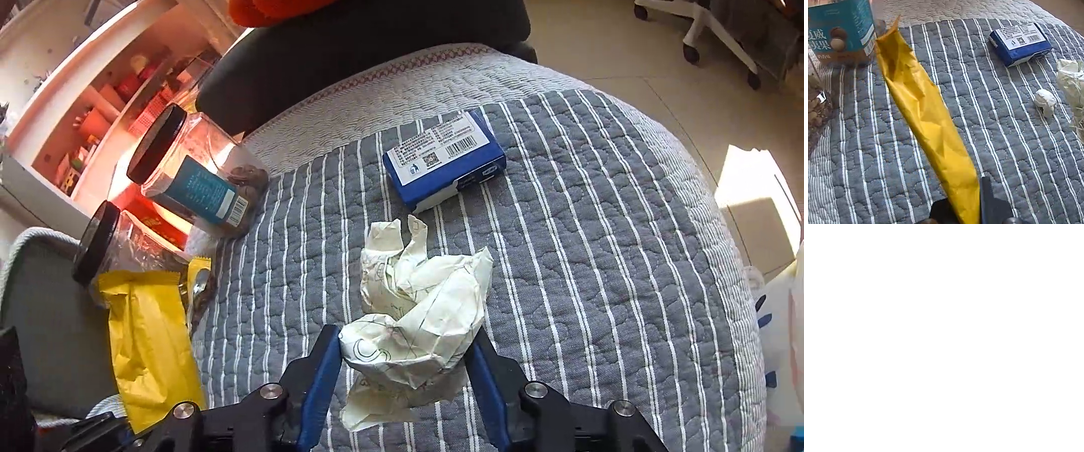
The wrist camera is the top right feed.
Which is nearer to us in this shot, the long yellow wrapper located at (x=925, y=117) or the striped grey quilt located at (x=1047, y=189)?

The long yellow wrapper is nearer the lens.

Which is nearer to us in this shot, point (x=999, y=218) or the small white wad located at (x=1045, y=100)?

Point (x=999, y=218) is nearer the lens.

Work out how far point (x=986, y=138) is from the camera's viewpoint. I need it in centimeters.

Roughly 24.3 cm.

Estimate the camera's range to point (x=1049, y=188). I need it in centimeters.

I'd say 21.6 cm.

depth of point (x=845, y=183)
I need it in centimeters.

Approximately 19.9 cm.

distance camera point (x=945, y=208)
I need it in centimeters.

Estimated at 8.5 cm.

